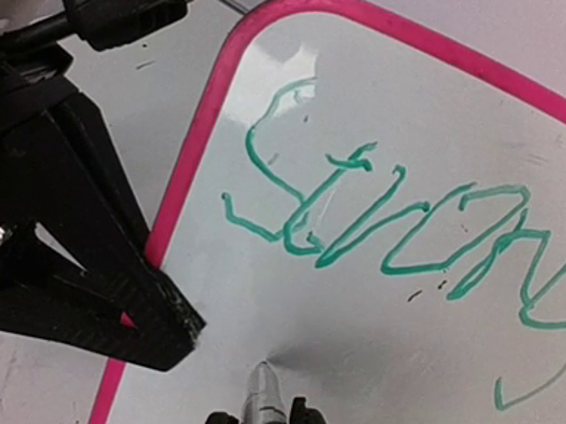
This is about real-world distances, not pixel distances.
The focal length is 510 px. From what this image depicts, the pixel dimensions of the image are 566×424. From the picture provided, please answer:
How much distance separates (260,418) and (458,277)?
7.0 cm

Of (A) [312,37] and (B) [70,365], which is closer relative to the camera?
(A) [312,37]

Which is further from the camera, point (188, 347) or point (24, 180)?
point (188, 347)

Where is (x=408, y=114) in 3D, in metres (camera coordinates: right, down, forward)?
(0.032, -0.024, 0.125)

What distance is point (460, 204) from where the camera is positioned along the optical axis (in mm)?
129

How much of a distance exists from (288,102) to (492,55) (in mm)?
470

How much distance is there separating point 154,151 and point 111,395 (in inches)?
12.31

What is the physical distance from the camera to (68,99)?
135 millimetres

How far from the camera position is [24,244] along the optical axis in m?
0.143

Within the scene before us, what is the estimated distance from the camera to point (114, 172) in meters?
0.142

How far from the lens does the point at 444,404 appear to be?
142 millimetres

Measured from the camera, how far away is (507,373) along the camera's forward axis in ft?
0.452

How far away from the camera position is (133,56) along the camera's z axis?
53.0cm

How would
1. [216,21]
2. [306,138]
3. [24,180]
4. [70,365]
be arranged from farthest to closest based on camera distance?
1. [216,21]
2. [70,365]
3. [306,138]
4. [24,180]

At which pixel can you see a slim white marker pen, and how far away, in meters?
(265, 414), 0.094 meters

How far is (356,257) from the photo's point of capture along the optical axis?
0.136 m

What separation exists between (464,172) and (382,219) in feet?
0.082

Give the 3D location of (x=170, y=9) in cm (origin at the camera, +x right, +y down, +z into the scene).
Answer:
(-2.9, -5.3, 12.4)
